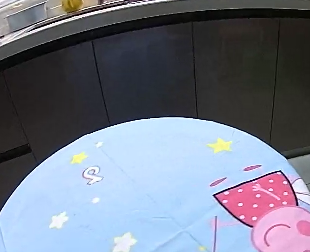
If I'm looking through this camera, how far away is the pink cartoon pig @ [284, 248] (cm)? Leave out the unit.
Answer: 31.3
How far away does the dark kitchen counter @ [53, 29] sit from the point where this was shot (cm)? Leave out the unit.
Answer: 88.5
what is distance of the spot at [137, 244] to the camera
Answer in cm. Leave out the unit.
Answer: 37.3
